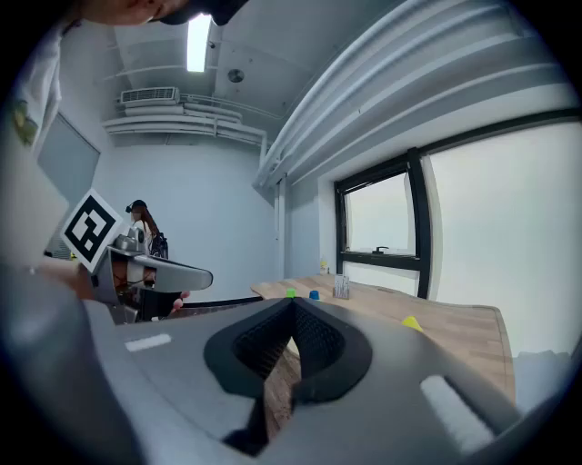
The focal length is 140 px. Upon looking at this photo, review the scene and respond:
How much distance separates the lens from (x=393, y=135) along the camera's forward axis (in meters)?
0.717

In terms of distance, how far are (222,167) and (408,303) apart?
8.836 ft

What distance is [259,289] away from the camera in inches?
37.65

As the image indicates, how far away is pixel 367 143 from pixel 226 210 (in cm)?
199.5

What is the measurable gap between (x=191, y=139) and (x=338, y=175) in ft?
7.960

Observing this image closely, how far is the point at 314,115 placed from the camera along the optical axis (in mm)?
936

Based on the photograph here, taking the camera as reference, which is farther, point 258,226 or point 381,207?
point 258,226

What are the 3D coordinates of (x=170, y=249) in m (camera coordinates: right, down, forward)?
(-1.757, 0.271, 1.569)

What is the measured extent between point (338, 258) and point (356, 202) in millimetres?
682

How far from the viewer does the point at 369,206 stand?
4.266ft

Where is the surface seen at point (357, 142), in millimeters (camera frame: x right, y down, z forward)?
(555, -762, 1000)

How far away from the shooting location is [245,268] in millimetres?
2055

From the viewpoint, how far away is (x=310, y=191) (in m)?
1.662

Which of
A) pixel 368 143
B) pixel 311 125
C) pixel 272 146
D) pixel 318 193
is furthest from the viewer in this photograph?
pixel 318 193

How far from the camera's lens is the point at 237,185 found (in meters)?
2.105

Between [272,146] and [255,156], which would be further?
[255,156]

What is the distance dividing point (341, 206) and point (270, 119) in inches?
73.96

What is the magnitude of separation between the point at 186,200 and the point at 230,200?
66.7 cm

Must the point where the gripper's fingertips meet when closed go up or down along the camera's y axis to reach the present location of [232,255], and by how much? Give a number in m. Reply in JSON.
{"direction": "down", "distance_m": 0.335}

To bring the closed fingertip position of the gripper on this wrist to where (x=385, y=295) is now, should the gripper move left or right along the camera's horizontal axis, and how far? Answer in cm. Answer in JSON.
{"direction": "right", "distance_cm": 57.7}

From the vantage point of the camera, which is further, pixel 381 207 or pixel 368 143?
pixel 381 207

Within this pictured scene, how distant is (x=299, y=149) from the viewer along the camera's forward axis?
4.171 ft

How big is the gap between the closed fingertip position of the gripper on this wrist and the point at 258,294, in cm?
89.6

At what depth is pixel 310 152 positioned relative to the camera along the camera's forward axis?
54.19 inches

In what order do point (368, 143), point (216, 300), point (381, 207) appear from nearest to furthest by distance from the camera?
point (368, 143) < point (381, 207) < point (216, 300)

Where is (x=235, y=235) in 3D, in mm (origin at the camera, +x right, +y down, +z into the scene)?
(-902, 82, 2027)

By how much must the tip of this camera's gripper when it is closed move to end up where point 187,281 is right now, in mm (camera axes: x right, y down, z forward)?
(-109, 3, 18)
